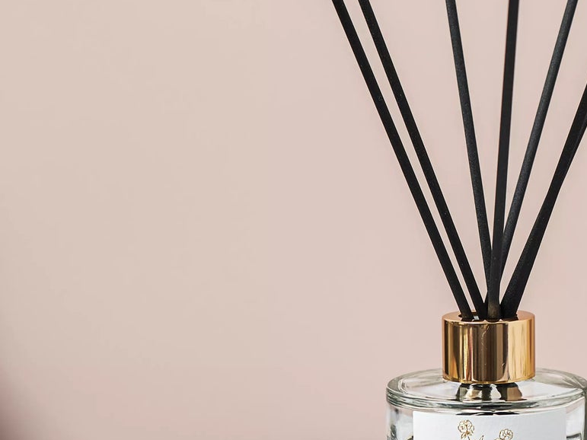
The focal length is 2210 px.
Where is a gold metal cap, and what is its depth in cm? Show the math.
Pixel: (489, 349)
Opposite edges: (445, 351), (534, 348)
Span in pixels = sqrt((534 - 445)^2 + (351 - 348)^2) = 89 px
Real span: about 3.1 cm
Distance = focal length * real span / span in pixels = 2210 * 3.1 / 89 = 77.0 cm
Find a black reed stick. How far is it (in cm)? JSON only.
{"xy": [369, 81], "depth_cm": 77.5}
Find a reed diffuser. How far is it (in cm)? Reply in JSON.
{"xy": [488, 374], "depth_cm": 76.8}
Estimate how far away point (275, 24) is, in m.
1.05
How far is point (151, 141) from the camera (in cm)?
105.0
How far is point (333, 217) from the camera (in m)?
1.06
